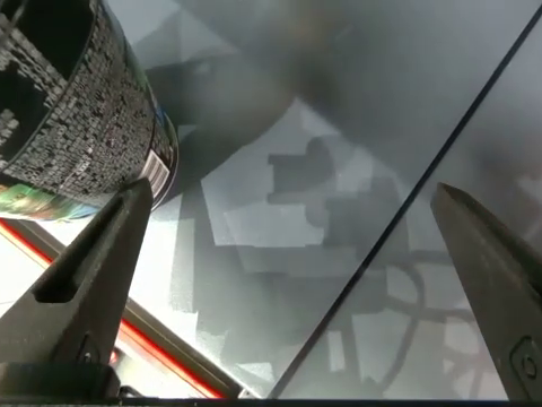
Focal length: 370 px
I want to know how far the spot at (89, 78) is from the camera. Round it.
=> 0.08 m.
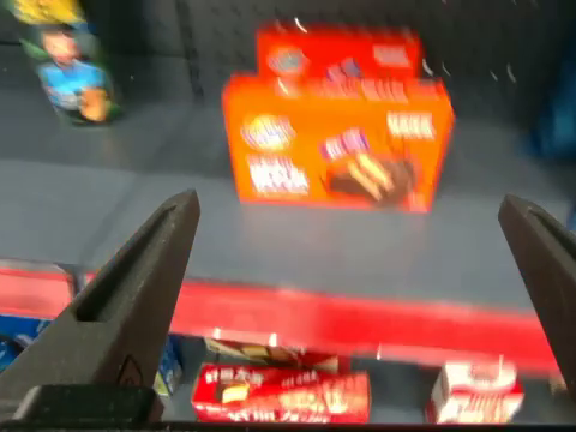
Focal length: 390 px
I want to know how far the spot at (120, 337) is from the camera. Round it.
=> 0.08 m.
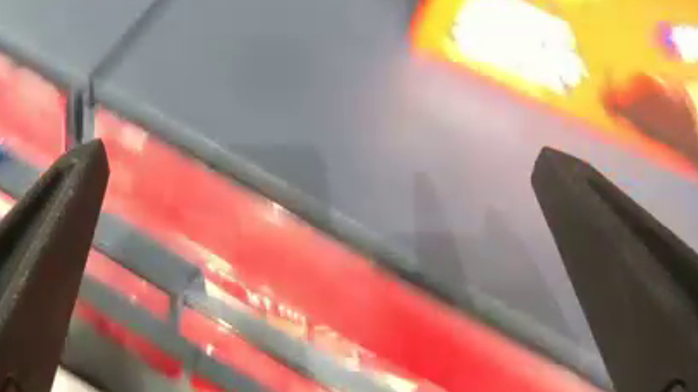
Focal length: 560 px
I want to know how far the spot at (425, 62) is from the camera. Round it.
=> 0.26 m.
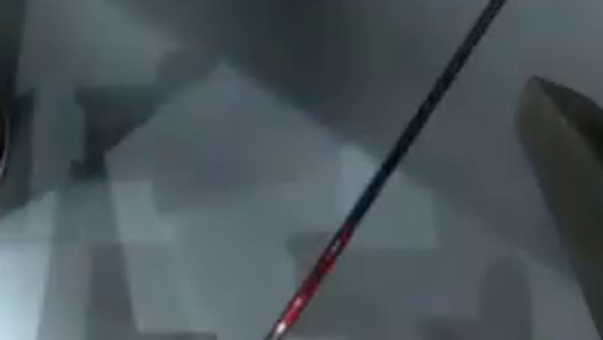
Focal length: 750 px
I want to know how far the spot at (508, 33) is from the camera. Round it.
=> 0.23 m.
